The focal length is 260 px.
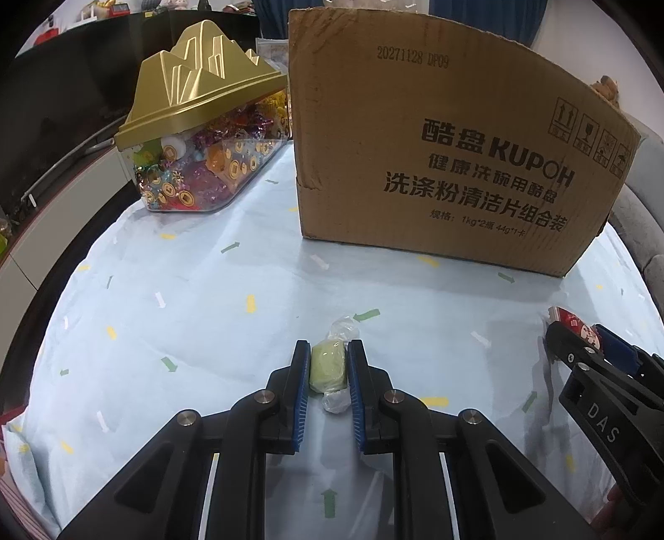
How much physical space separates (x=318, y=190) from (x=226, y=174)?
113 millimetres

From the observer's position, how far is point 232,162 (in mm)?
212

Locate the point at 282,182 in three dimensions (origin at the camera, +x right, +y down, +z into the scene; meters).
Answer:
(-0.049, -0.087, 0.242)

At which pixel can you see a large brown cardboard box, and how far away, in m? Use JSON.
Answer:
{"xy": [436, 144], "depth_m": 0.113}

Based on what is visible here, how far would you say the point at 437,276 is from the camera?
0.161m

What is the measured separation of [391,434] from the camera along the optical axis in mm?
63

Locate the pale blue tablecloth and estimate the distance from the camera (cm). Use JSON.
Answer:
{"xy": [205, 299], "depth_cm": 14.8}

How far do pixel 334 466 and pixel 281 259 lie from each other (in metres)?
0.128

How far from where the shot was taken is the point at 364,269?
165 millimetres

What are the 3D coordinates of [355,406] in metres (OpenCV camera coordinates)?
(0.008, 0.047, 0.080)

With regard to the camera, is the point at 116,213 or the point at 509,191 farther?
the point at 116,213

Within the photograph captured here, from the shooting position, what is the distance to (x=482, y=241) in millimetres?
154

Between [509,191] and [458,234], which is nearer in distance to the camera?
[509,191]

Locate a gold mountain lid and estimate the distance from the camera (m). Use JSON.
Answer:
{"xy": [200, 119], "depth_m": 0.151}

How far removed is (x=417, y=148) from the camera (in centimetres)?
11.7

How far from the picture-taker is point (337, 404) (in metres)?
0.105

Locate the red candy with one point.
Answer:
[572,322]

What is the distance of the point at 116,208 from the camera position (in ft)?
2.712

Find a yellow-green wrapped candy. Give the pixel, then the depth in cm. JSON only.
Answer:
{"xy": [326, 367], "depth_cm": 11.1}

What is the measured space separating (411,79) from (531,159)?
0.259 ft

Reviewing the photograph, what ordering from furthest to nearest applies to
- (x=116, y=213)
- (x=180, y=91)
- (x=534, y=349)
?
1. (x=116, y=213)
2. (x=180, y=91)
3. (x=534, y=349)

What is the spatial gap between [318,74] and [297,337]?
0.134 m
